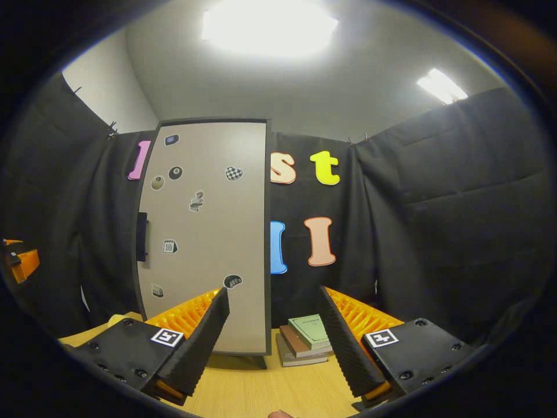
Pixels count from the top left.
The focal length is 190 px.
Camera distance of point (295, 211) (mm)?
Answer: 1014
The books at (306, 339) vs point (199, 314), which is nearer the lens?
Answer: point (199, 314)
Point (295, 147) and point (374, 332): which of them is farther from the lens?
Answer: point (295, 147)
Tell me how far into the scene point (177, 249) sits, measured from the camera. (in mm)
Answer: 409
